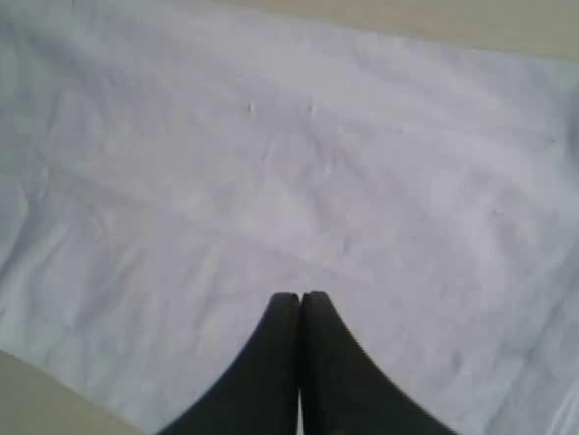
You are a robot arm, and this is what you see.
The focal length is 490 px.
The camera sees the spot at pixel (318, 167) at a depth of 10.1 inches.
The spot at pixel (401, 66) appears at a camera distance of 10.0 inches.
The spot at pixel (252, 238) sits 10.3 inches from the camera.
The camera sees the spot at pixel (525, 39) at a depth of 9.5 inches.
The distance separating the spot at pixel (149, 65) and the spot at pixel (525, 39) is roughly 8.2 inches.
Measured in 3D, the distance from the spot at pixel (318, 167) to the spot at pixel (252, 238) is 2.1 inches.
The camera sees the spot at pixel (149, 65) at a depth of 11.4 inches.
